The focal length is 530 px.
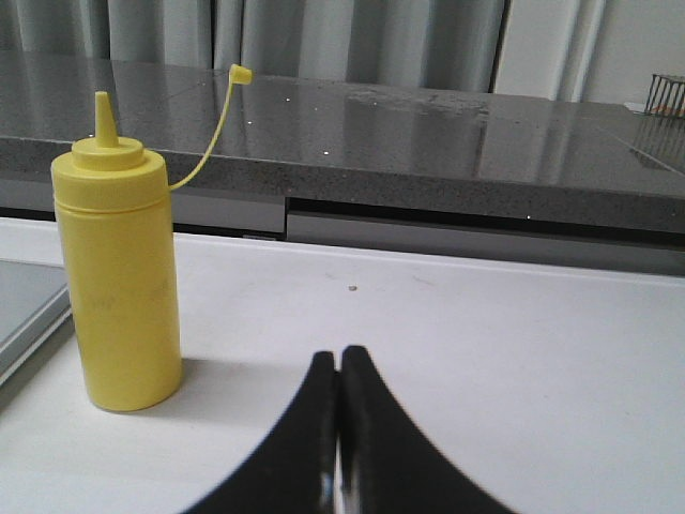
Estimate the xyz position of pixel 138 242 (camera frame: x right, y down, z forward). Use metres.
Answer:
(-0.114, -0.001, 0.302)

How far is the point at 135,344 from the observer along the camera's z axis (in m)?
0.326

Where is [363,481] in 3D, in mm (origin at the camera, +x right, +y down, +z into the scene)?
(3, 32, 71)

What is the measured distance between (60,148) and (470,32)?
33.02 inches

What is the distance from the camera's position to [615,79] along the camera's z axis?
107.8 cm

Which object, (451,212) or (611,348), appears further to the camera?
(451,212)

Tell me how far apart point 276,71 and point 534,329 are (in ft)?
2.862

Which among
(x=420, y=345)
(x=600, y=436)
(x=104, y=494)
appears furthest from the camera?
(x=420, y=345)

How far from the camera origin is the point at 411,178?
55.3 cm

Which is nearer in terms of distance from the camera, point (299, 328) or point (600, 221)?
point (299, 328)

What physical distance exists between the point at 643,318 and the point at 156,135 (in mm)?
551

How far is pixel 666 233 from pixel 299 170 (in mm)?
420

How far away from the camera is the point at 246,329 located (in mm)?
446

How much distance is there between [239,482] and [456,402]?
1.119 ft

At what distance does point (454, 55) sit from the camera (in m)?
1.119

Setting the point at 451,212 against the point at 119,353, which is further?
the point at 451,212

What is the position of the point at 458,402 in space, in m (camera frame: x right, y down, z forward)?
(0.086, 0.114, 0.384)

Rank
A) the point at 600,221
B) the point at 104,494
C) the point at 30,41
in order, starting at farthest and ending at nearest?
the point at 30,41 > the point at 600,221 > the point at 104,494

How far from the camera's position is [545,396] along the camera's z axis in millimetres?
396

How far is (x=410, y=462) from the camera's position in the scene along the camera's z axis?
0.073 m

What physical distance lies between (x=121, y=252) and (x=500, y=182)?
391 millimetres

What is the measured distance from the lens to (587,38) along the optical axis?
104.2cm

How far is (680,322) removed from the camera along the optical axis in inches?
19.94
